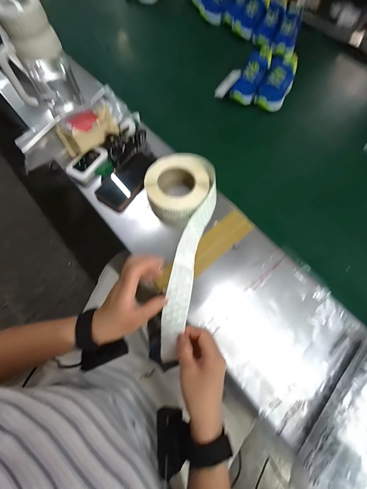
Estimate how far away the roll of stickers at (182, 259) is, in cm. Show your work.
Endpoints: (156, 160), (175, 360)
True size ≈ 39.0 cm
Apparent size = sqrt((175 - 156)^2 + (360 - 160)^2) = 201 px
Focal length ≈ 220 px
Depth = focal length * true size / apparent size = 220 * 39.0 / 201 = 42.7 cm
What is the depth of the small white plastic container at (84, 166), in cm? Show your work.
Endpoints: (101, 147), (76, 180)
True size ≈ 10.0 cm
Apparent size = sqrt((101 - 76)^2 + (180 - 147)^2) = 41 px
Depth = focal length * true size / apparent size = 220 * 10.0 / 41 = 53.7 cm
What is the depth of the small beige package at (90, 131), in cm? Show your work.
Endpoints: (62, 143), (112, 116)
True size ≈ 13.5 cm
Apparent size = sqrt((112 - 62)^2 + (143 - 116)^2) = 57 px
Depth = focal length * true size / apparent size = 220 * 13.5 / 57 = 52.1 cm
